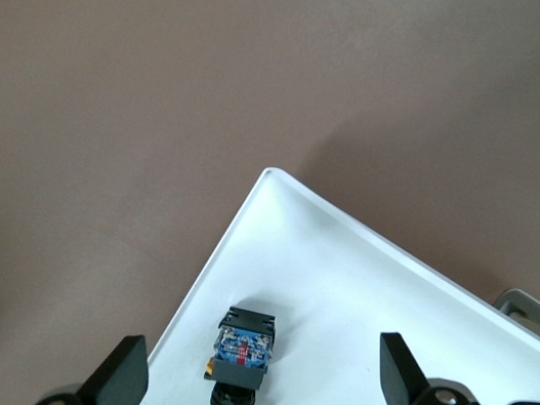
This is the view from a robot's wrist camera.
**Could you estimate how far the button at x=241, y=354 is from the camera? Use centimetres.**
24.9 cm

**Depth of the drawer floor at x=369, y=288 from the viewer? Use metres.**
0.265 m

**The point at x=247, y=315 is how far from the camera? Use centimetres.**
26.8 cm

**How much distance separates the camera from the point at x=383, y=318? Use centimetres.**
26.7 cm

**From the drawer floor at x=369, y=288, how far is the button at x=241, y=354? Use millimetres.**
94 mm

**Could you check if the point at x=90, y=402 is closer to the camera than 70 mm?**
no

